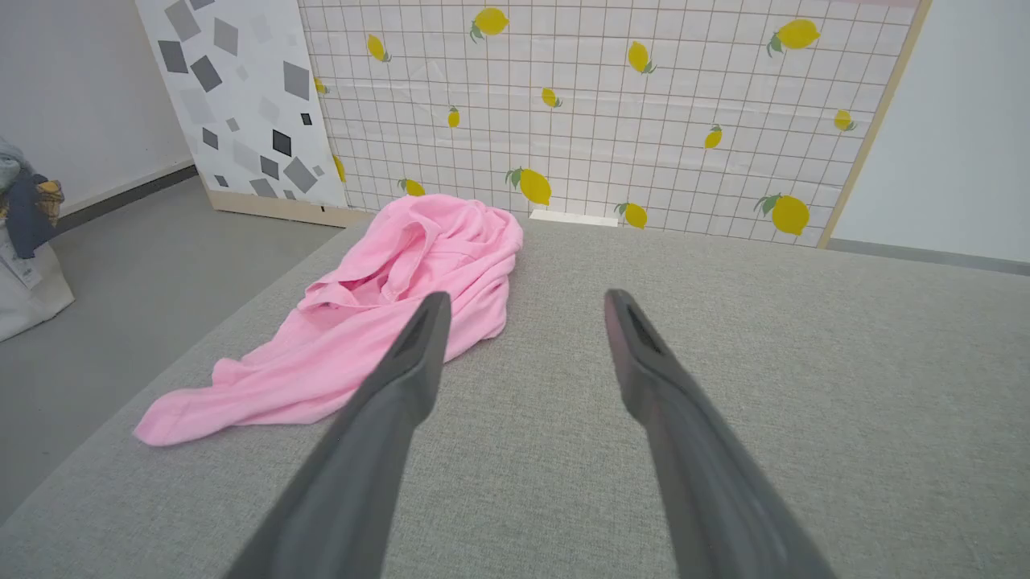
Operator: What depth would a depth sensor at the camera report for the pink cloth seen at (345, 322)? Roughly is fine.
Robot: Approx. 11 inches.
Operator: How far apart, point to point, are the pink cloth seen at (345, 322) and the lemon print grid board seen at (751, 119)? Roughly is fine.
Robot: Approx. 34 inches.
